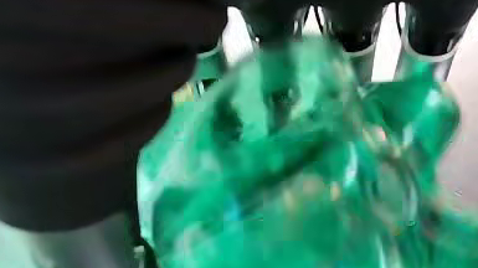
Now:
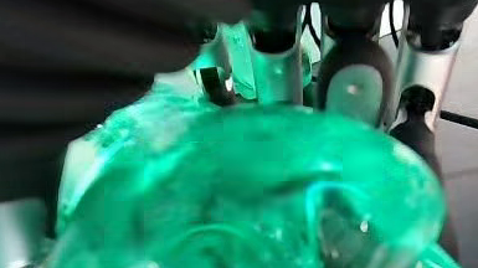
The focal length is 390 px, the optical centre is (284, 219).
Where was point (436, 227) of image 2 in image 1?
moved
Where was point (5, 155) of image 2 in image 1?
on the gripper
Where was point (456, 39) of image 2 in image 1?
on the gripper
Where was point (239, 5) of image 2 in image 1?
on the gripper
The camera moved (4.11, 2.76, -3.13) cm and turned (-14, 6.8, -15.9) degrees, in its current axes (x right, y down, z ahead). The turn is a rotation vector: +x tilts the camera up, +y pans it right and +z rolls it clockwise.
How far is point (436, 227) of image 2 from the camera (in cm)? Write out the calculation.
Match in image 1: it moved, so can't triangulate
Estimated depth: about 8.4 cm
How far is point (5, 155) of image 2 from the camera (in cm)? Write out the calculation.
Match in image 1: it moves with the camera, so can't triangulate
Estimated depth: about 6.1 cm
